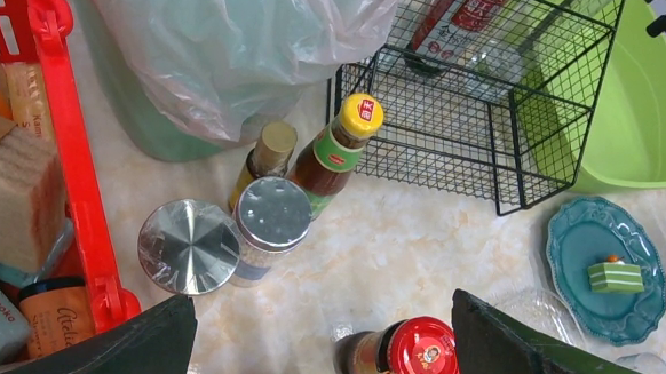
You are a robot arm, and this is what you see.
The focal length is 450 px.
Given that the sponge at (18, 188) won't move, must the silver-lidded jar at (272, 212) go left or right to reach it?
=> Left
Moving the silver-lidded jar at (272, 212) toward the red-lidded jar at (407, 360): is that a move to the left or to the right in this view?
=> Right
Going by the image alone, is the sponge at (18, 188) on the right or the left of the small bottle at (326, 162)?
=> Left
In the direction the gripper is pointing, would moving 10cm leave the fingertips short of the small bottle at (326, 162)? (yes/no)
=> Yes
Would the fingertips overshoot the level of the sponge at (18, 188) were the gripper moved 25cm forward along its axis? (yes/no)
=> Yes
